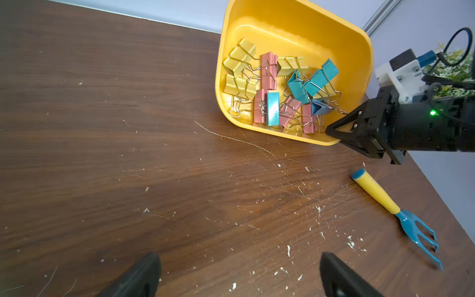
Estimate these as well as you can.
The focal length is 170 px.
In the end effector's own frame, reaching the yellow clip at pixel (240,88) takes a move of 4 millimetres to the right, 63 millimetres up and 221 millimetres forward.
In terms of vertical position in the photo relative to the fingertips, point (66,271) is further down.
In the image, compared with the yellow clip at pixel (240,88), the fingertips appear lower.
